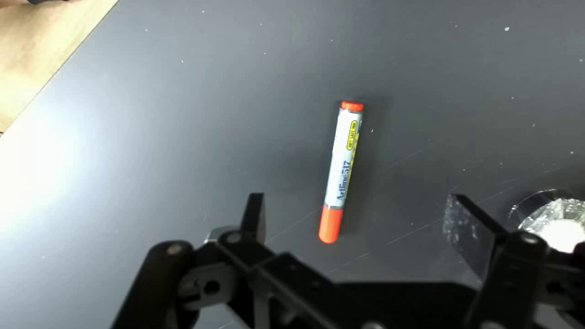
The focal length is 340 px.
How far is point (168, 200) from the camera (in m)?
0.331
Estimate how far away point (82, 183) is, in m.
0.335
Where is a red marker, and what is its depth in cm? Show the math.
Location: (342, 171)
Edge pixels: (326, 243), (353, 101)
Apparent size = sqrt((353 - 326)^2 + (243 - 101)^2) = 145 px
True size ≈ 13.0 cm
Distance from the camera = focal length * true size / apparent size = 340 * 13.0 / 145 = 30.5 cm
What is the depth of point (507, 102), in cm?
26.5
